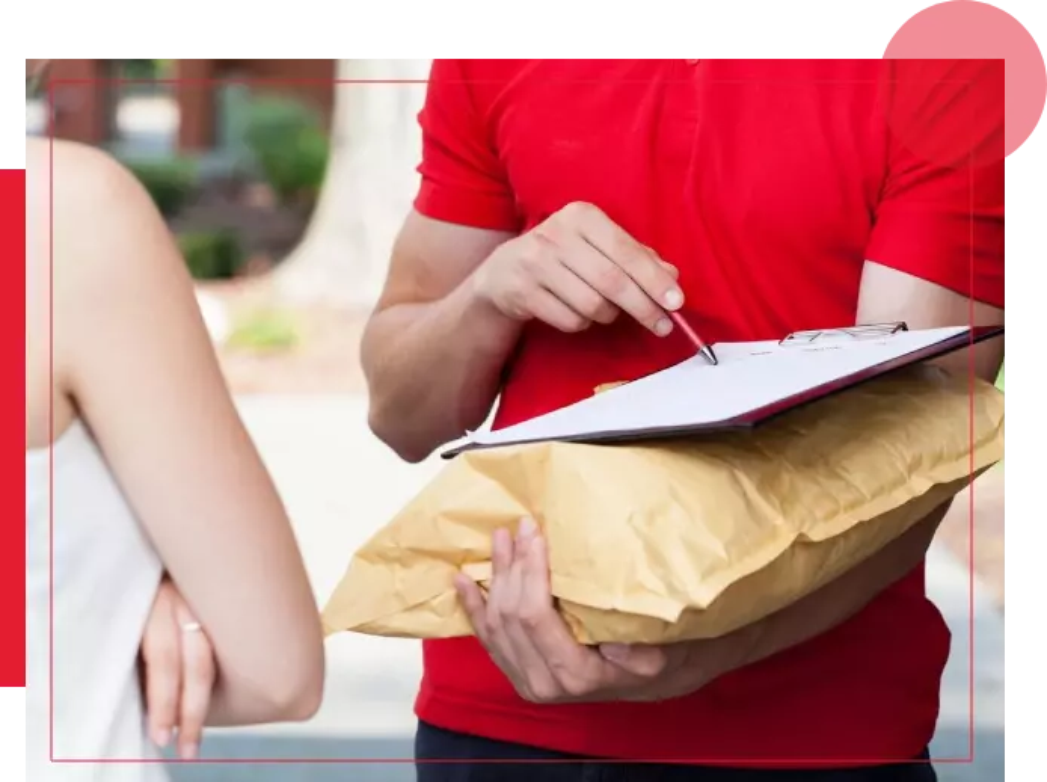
The straight-line distance between the metal clip on clipboard at <842, 334> and the wrinkled kraft paper package at <685, 512> is 0.22 m.
The camera is separated from the clipboard at <780, 403> by 1.26 m.
Relative to the camera, the wrinkled kraft paper package at <685, 512> sits at a depth of 1.29 m.
Between the spot at pixel <154, 252> and the metal clip on clipboard at <842, 334>, the one more in the foreground is the spot at pixel <154, 252>.
The camera sees the spot at pixel <899, 618> at a depth of 1.59 m.
